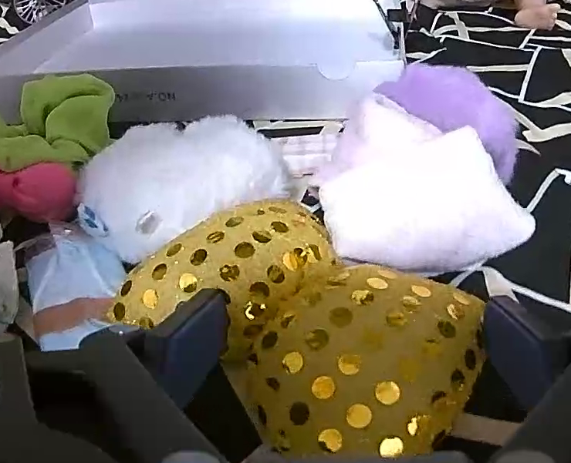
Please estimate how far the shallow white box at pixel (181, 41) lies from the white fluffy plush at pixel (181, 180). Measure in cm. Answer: 26.6
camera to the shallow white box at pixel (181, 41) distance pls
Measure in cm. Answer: 44.9
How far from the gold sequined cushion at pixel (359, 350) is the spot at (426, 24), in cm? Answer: 39.0
